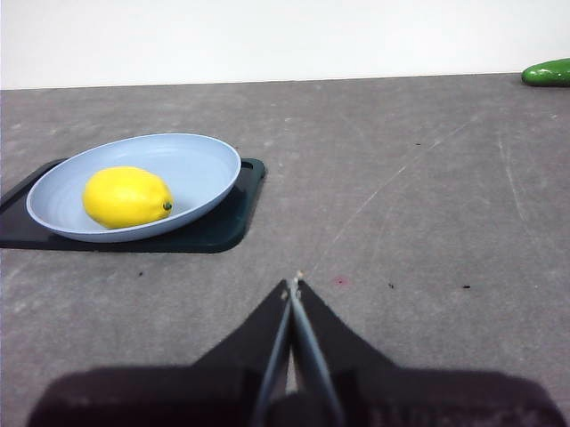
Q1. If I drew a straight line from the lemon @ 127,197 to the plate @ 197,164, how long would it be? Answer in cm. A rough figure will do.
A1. A straight line from the lemon @ 127,197 to the plate @ 197,164 would be 13 cm long.

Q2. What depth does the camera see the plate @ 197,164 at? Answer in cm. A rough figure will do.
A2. The range from the camera to the plate @ 197,164 is 45 cm.

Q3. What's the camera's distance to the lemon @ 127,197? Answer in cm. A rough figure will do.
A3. The lemon @ 127,197 is at a depth of 33 cm.

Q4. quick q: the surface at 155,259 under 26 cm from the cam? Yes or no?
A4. no

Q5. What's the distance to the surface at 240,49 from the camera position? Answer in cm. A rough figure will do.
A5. In this image, the depth of the surface at 240,49 is roughly 73 cm.

